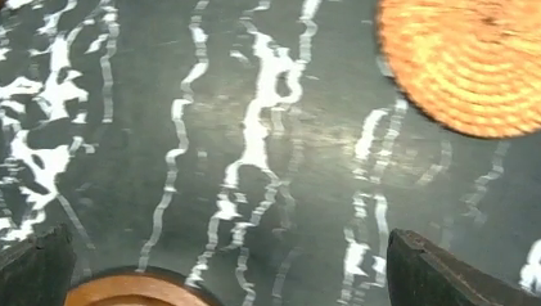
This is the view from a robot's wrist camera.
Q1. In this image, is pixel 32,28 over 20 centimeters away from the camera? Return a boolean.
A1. True

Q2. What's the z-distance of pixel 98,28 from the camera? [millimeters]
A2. 269 millimeters, roughly.

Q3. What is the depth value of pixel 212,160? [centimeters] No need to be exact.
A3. That's 27 centimeters.

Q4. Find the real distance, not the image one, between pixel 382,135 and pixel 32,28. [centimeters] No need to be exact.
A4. roughly 18 centimeters

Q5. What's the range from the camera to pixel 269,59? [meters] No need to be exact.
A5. 0.27 meters or so.

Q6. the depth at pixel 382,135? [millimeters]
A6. The depth is 270 millimeters.

